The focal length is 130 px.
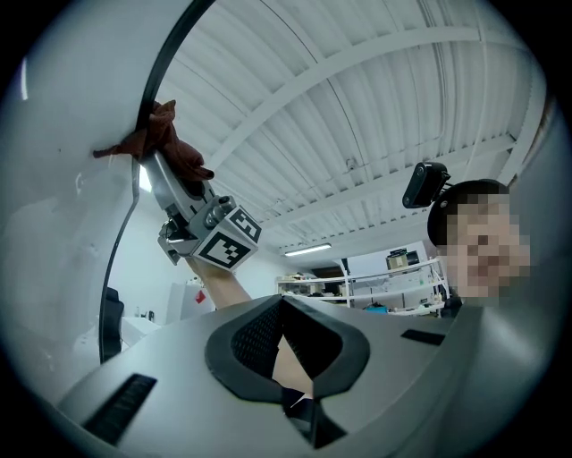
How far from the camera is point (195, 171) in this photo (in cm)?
15.7

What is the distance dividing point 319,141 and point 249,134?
0.683m

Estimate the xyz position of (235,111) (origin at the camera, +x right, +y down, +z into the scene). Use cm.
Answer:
(-42.2, -100.1, 95.4)

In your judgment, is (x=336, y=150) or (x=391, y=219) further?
(x=391, y=219)

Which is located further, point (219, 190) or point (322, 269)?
point (322, 269)

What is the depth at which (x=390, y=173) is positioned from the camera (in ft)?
4.754

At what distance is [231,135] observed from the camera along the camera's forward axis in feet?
3.548

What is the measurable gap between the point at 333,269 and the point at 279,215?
416.8 centimetres

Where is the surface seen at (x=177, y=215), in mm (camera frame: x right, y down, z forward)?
(-136, -11, 147)

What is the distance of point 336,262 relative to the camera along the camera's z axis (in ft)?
14.513

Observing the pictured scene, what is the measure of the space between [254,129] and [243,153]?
1.279 feet

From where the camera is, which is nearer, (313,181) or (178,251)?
(178,251)

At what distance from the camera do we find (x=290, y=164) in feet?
4.895

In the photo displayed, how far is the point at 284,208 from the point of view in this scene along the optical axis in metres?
2.319

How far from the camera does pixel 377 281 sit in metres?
3.385

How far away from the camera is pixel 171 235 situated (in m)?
0.158

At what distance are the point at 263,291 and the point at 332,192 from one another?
2763mm

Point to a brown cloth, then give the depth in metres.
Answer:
(171, 144), 0.122 metres
